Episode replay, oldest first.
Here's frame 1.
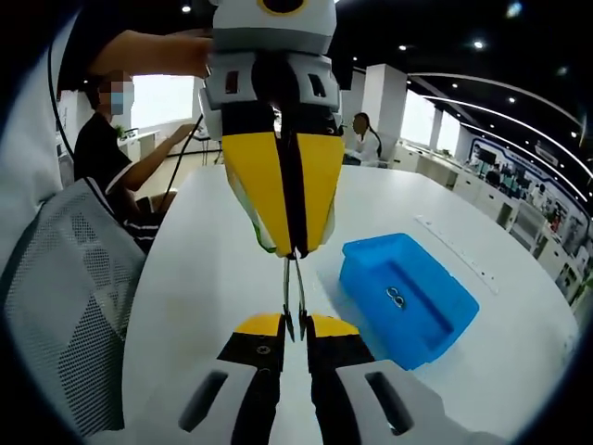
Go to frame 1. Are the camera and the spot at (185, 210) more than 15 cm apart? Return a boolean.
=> true
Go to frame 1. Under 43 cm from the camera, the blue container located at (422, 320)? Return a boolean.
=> true
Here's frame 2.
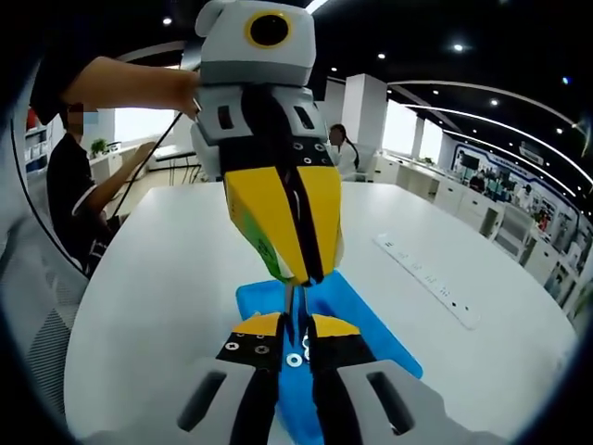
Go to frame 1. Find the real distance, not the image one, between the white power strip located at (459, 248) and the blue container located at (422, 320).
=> around 27.1 cm
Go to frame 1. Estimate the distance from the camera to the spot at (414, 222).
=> around 41.8 cm
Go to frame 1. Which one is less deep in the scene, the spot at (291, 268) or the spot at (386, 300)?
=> the spot at (386, 300)
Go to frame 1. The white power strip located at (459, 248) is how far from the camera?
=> around 34.0 cm
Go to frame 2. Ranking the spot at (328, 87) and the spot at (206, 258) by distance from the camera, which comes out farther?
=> the spot at (328, 87)
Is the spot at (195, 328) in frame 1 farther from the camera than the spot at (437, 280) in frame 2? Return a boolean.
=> false
